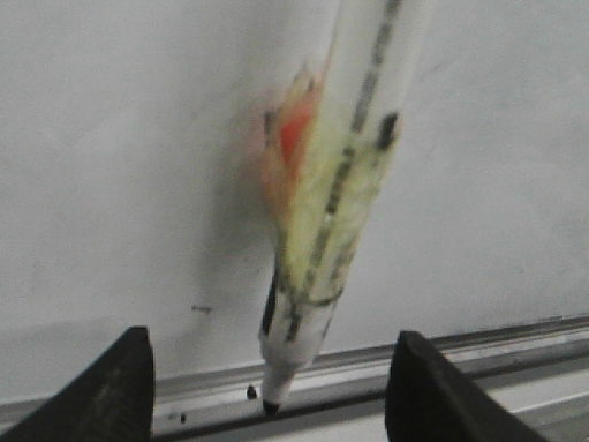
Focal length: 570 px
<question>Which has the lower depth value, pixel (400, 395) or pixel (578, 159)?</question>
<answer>pixel (400, 395)</answer>
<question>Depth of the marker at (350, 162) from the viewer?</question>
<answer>~9.2 cm</answer>
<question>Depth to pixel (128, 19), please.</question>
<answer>~9.1 cm</answer>
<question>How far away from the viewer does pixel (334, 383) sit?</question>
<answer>~18.2 cm</answer>
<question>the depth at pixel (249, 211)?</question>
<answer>~12.6 cm</answer>
